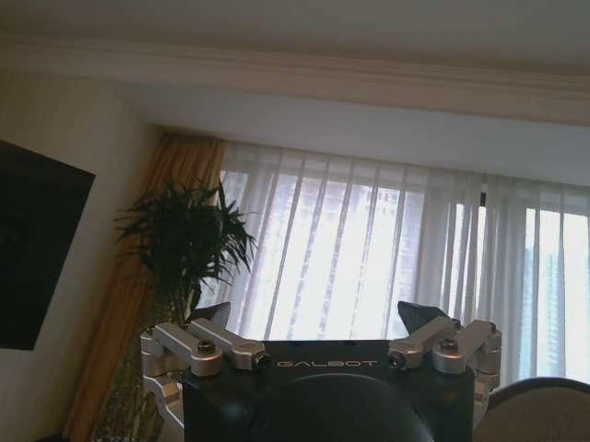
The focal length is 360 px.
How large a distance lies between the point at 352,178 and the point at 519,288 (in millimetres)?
1359

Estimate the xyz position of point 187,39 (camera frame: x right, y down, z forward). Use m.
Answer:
(-0.604, -1.043, 2.021)

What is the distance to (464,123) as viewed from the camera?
6.278 ft

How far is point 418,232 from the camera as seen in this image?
2.57 metres

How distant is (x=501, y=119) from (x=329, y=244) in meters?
1.31

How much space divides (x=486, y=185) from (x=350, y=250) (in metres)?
1.10

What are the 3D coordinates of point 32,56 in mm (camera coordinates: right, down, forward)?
(-1633, -1049, 2244)

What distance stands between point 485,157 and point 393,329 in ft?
4.07

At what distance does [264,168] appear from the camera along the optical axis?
9.381ft

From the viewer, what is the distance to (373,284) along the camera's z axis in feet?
8.20

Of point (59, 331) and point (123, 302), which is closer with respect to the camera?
point (59, 331)

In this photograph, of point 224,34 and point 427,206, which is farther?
point 427,206

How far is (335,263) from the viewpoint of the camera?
2.57m

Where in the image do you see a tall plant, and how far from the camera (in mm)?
(183, 249), 1883 mm

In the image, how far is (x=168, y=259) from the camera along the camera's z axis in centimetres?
187.8

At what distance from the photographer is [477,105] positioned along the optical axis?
181.3 centimetres

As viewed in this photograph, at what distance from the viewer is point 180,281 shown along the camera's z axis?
75.06 inches

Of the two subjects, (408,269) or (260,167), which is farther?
(260,167)
